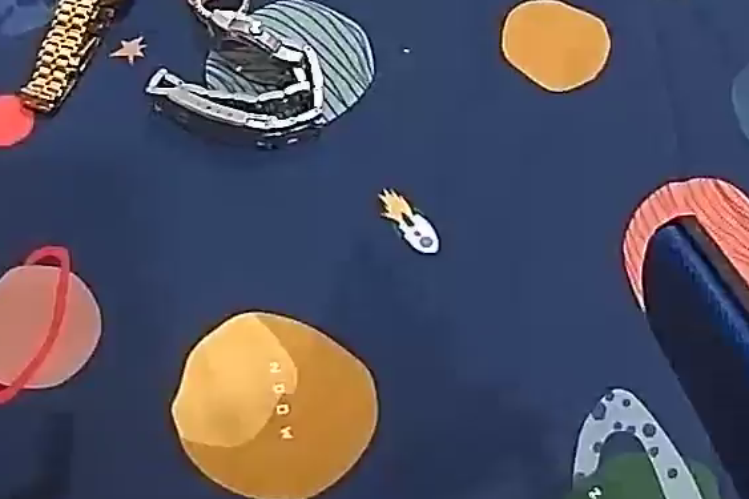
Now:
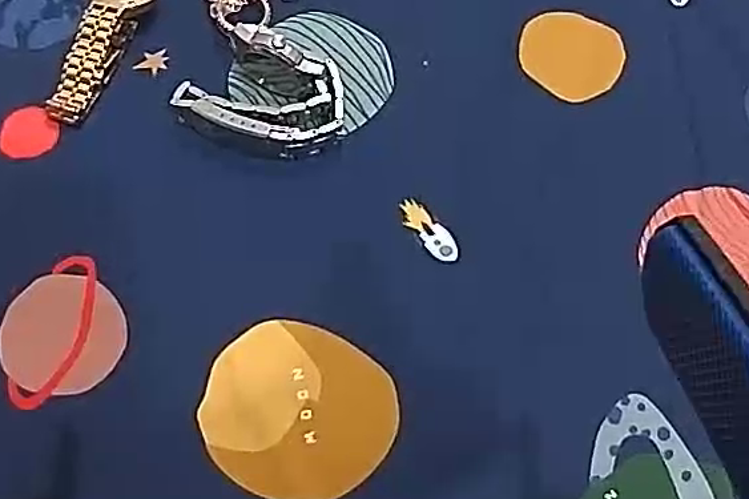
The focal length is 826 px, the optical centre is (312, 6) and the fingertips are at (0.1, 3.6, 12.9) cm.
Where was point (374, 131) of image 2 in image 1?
[353, 120]
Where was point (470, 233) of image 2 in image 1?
[451, 225]
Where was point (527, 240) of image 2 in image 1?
[509, 232]
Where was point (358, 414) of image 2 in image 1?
[335, 409]
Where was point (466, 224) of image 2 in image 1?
[446, 215]
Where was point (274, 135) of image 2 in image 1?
[251, 123]
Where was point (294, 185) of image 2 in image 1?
[272, 175]
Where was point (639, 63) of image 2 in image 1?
[624, 52]
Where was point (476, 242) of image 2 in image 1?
[458, 234]
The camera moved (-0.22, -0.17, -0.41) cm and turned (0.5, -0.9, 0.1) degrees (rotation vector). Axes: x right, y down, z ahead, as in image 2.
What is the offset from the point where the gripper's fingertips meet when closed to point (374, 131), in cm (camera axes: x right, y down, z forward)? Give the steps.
Same point in image 1: (353, 120)
Lens distortion: small
With the camera's turn undone = (353, 120) rotated by (-0.5, 0.9, -0.1) degrees = (366, 127)
Parallax in x = 366 − 374 = -8 px, too small to triangulate
Depth ≈ 23.3 cm
Right of the camera = (x − centre x) × depth / focal length = (374 − 312) × 23.3 / 826 = 1.7 cm
Down from the camera = (y − centre y) × depth / focal length = (131 − 6) × 23.3 / 826 = 3.5 cm
Offset = (right, down, depth) − fingertips = (1.7, 3.5, 23.3) − (0.1, 3.6, 12.9) = (1.6, -0.1, 10.4) cm
If I closed now, would that point be between the fingertips? no
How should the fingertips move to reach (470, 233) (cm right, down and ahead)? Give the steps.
Same point in image 1: (451, 225)
Lens distortion: small
With the camera's turn undone = (451, 225) rotated by (-0.5, 0.9, -0.1) degrees = (465, 233)
Parallax in x = 465 − 470 = -5 px, too small to triangulate
Depth ≈ 20.8 cm
Right of the camera ≈ 4.1 cm
Down from the camera ≈ 5.9 cm
Offset = (right, down, depth) − fingertips = (4.1, 5.9, 20.8) − (0.1, 3.6, 12.9) = (4.0, 2.3, 7.9) cm
If I closed now, would that point be between the fingertips? no
